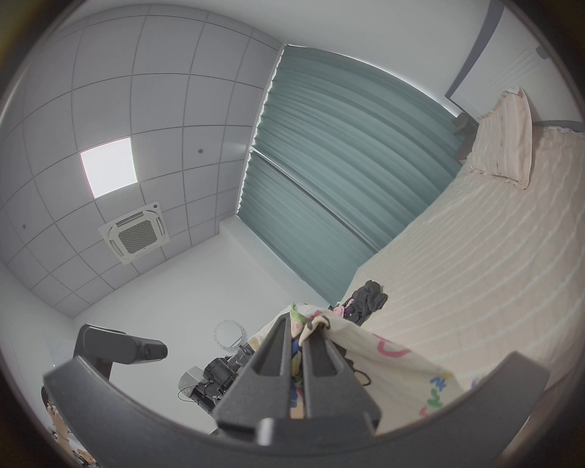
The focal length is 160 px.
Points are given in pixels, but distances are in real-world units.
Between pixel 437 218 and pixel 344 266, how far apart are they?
1.646 meters

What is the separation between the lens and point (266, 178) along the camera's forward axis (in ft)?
8.282

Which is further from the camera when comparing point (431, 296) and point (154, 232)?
point (154, 232)

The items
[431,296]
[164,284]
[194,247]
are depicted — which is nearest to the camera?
[431,296]

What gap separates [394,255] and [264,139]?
2354 mm

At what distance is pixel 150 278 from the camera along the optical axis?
7.303 feet

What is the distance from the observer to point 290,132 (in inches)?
76.12

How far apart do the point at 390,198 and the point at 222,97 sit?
235.0 cm

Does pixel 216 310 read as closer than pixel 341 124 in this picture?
No

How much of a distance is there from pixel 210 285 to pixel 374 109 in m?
3.570

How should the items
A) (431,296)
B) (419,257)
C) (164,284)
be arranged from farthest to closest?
(164,284) > (419,257) > (431,296)

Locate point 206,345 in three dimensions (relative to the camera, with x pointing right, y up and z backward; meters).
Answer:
(-1.365, -1.779, -1.989)

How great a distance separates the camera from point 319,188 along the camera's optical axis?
205.2 centimetres

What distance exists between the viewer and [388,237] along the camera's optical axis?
1758 mm

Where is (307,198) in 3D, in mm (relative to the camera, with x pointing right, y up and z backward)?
(220, 510, -2235)

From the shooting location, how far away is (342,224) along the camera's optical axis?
2.072 meters

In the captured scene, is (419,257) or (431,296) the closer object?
(431,296)

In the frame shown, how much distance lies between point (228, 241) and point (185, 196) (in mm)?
1414

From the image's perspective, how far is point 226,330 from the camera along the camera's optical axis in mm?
2258

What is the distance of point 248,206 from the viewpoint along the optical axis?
3114 mm

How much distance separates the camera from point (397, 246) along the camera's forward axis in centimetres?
123.7

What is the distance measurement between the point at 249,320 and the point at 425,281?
2.721 metres

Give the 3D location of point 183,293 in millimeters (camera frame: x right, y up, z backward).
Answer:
(-1938, -1061, -2358)
